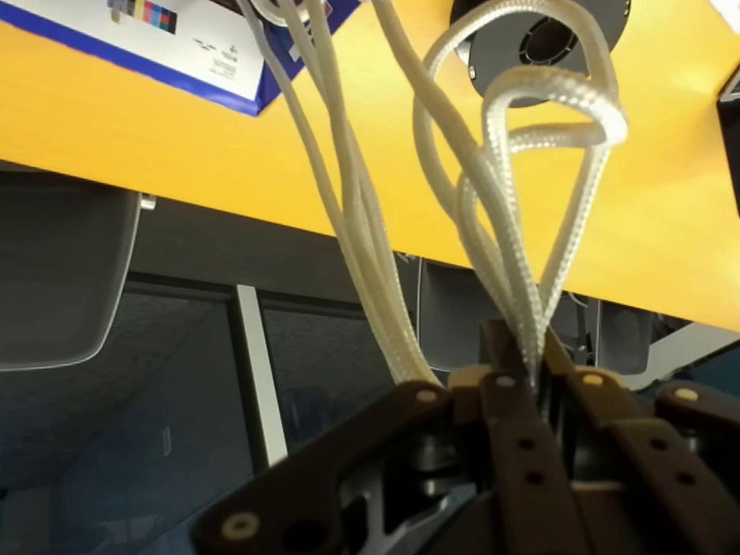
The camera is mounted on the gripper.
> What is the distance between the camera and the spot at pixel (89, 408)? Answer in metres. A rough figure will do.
3.1 meters
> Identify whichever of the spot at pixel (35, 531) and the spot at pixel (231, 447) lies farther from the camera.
the spot at pixel (35, 531)
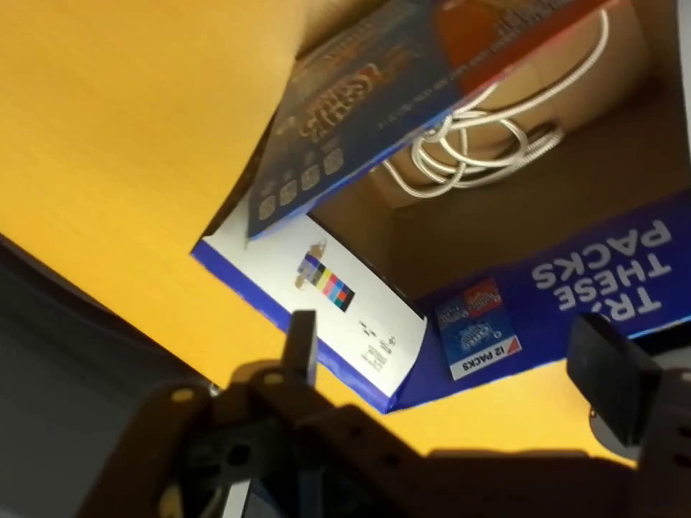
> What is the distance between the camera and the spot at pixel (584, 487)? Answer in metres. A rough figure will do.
0.1 meters
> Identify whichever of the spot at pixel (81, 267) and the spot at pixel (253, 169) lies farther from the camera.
the spot at pixel (81, 267)
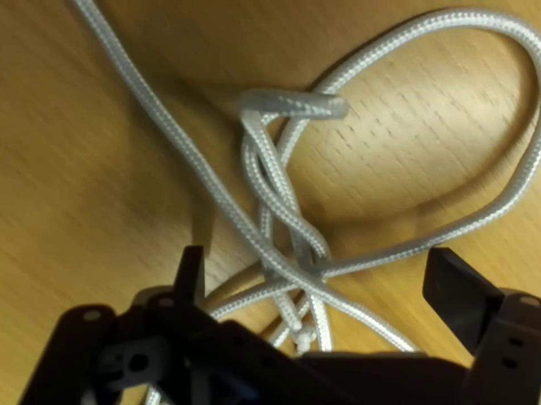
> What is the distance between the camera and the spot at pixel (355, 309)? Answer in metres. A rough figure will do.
0.2 meters
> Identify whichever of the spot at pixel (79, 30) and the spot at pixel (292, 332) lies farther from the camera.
the spot at pixel (292, 332)
